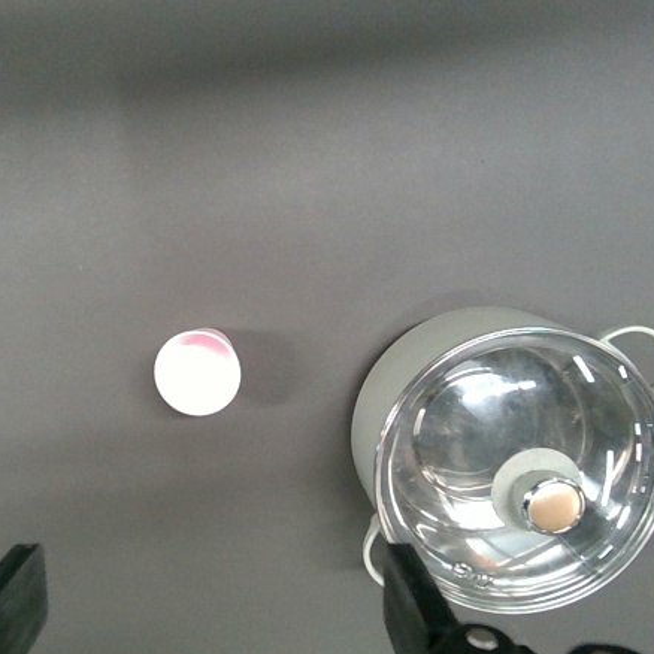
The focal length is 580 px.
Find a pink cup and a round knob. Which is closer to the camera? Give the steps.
Pink cup: pixel (197, 374), depth: about 51.1 cm
Round knob: pixel (545, 502), depth: about 41.3 cm
Comparison: 41.3 < 51.1
Closer: round knob
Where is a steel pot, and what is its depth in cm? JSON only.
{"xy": [385, 405], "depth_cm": 49.4}
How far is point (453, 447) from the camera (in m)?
0.559
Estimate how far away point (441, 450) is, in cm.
56.1
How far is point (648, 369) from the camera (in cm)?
56.6
